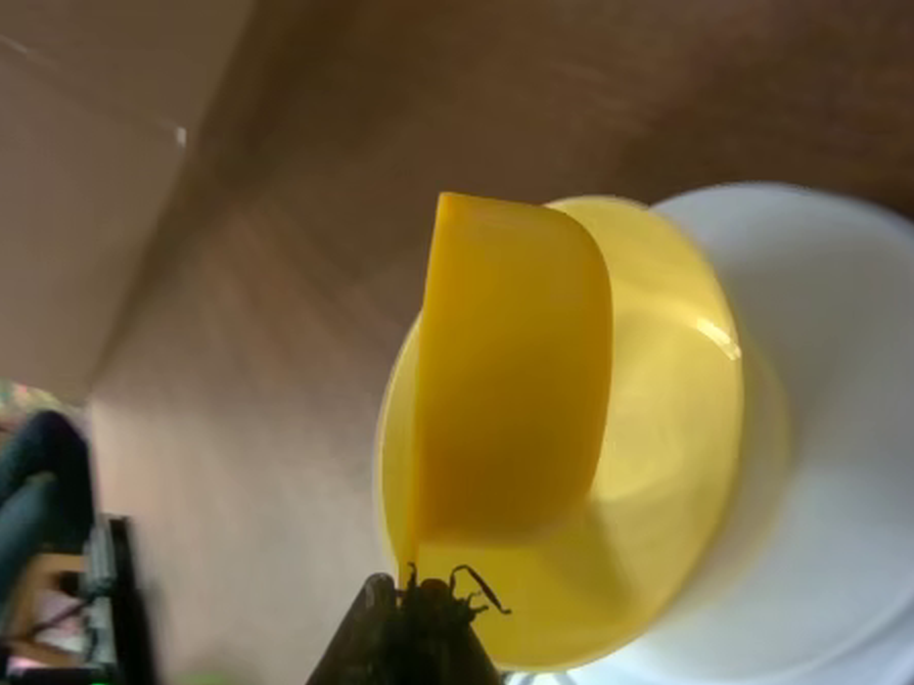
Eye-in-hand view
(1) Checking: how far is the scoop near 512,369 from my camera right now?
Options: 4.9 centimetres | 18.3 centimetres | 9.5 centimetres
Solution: 9.5 centimetres
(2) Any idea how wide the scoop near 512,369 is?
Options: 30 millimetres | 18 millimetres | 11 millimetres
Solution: 30 millimetres
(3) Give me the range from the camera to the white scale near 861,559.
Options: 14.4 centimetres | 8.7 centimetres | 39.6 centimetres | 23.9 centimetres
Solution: 14.4 centimetres
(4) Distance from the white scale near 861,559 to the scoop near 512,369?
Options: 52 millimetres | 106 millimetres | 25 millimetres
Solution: 106 millimetres
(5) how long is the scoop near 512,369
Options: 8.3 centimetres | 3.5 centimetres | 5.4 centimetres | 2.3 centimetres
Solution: 5.4 centimetres
